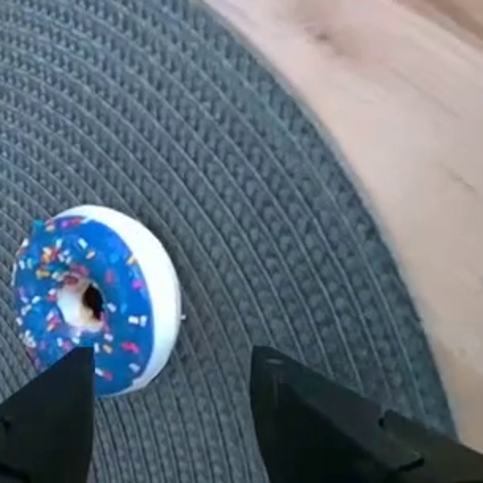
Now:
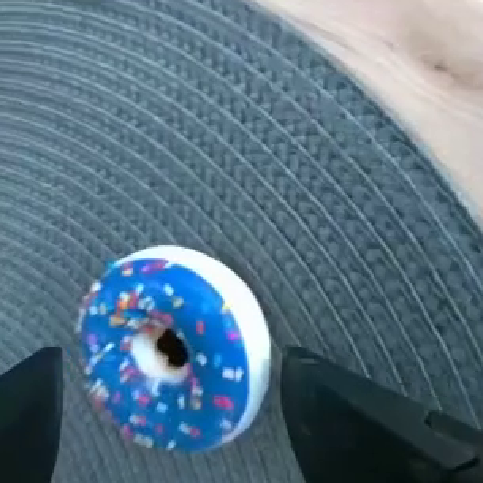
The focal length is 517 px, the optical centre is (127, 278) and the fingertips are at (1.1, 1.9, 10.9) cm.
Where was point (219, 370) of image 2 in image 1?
[125, 316]
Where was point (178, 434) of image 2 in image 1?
[96, 379]
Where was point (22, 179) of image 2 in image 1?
out of view
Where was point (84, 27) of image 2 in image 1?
[23, 1]
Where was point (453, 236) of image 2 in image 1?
[333, 193]
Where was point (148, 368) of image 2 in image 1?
[72, 318]
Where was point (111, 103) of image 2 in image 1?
[47, 73]
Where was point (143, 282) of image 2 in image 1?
[62, 237]
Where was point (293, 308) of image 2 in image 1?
[202, 263]
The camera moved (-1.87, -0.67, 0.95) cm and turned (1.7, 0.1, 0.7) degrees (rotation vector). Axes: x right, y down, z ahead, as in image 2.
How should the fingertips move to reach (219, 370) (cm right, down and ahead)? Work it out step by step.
In image 1: (125, 316)
Lens distortion: small
Without the rotation = (125, 316) rotated by (-1.7, -0.1, -0.7) degrees = (125, 331)
Disparity in x = 125 - 219 = -94 px
Pixels from centre = 125 - 127 = -2 px
Depth = (focal length × move right - pixels from centre × move ahead) / disparity = (517 × (-1.87) - (-2) × 0.95) / (-94) = (-966.79 - (-1.9)) / (-94) = -964.89 / (-94) = 10.3 cm
Right of the camera = (x - centre x) × depth / focal length = (219 - 127) × 10.3 / 517 = 1.8 cm
Down from the camera = (y - centre y) × depth / focal length = (370 - 278) × 10.3 / 517 = 1.8 cm
Offset = (right, down, depth) - fingertips = (1.8, 1.8, 10.3) - (1.1, 1.9, 10.9) = (0.7, -0.1, -0.6) cm
Between the fingers? yes
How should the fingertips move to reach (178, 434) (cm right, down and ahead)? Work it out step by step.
In image 1: (96, 379)
Lens distortion: small
Without the rotation = (96, 379) rotated by (-1.7, -0.1, -0.7) degrees = (96, 395)
Disparity in x = 96 - 178 = -82 px
Pixels from centre = 96 - 127 = -31 px
Depth = (focal length × move right - pixels from centre × move ahead) / disparity = (517 × (-1.87) - (-31) × 0.95) / (-82) = (-966.79 - (-29.45)) / (-82) = -937.34 / (-82) = 11.4 cm
Right of the camera = (x - centre x) × depth / focal length = (178 - 127) × 11.4 / 517 = 1.1 cm
Down from the camera = (y - centre y) × depth / focal length = (434 - 278) × 11.4 / 517 = 3.4 cm
Offset = (right, down, depth) - fingertips = (1.1, 3.4, 11.4) - (1.1, 1.9, 10.9) = (0.0, 1.5, 0.5) cm
Between the fingers? maybe
